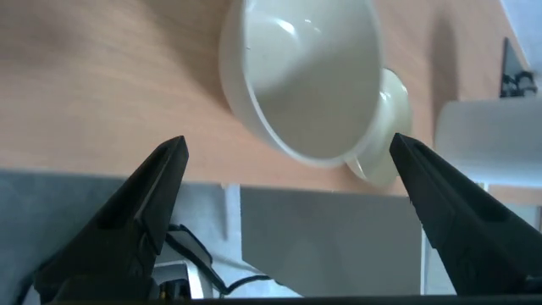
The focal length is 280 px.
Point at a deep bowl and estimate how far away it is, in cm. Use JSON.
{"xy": [313, 76], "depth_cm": 23.9}
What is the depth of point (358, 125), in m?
0.216
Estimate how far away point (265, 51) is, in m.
0.222
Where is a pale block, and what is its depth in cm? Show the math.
Location: (487, 127)
Opposite edges: (488, 100), (488, 183)
Size in the image = 183 − 100 = 83 px
Actual size ≈ 13.9 cm
Distance from the camera = focal length × actual size ÷ size in the image = 280 × 13.9 ÷ 83 = 46.9 cm
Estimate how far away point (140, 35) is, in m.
0.163
